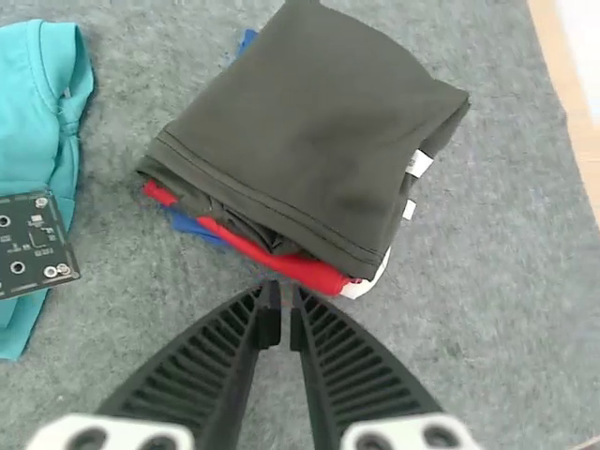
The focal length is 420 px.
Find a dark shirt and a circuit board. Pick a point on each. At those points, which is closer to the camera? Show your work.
Dark shirt: at (309, 131), depth ≈ 26.3 cm
Circuit board: at (33, 244), depth ≈ 16.4 cm
Compare the depths: 16.4 < 26.3
Closer to the camera: circuit board
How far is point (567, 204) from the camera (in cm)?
39.2
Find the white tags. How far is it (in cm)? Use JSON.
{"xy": [417, 166], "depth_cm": 26.4}
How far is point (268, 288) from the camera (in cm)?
13.1
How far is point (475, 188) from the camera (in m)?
0.370
